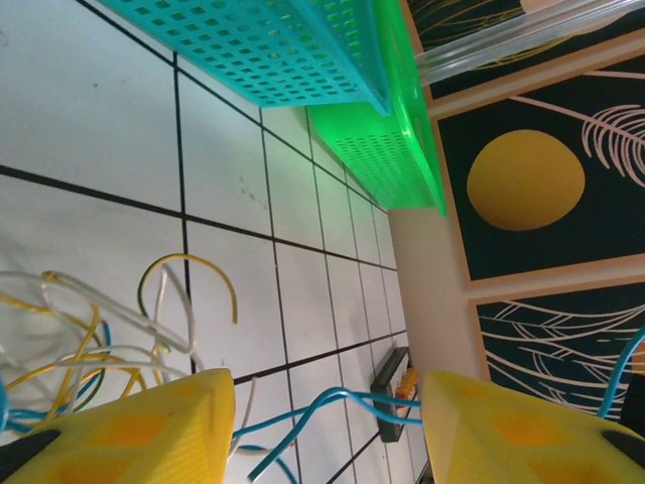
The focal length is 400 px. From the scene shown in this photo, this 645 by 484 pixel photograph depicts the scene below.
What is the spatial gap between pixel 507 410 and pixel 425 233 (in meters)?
0.683

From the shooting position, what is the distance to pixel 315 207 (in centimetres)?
41.6

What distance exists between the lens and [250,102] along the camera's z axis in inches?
13.04

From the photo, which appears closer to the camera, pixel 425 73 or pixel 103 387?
pixel 103 387

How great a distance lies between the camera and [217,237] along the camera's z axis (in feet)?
0.846

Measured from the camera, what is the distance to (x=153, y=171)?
0.219m

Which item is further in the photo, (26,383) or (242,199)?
(242,199)

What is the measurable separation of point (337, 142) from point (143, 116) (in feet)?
0.766

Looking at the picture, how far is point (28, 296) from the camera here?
0.488 feet

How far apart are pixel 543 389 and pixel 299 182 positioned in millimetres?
527

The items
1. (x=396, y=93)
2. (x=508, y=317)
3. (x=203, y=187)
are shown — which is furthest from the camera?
(x=508, y=317)

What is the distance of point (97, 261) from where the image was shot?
17.7 centimetres

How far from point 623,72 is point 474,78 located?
22.7cm

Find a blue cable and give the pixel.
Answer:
[302,411]

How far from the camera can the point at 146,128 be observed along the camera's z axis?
0.220m

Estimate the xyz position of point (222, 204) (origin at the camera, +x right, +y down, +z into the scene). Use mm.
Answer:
(-67, -27, 270)

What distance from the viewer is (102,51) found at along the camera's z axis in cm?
20.3

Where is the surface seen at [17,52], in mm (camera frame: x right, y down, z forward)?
(-125, -79, 163)

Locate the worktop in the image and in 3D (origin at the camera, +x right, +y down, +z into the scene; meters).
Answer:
[91,131], at (-0.109, -0.053, 0.187)
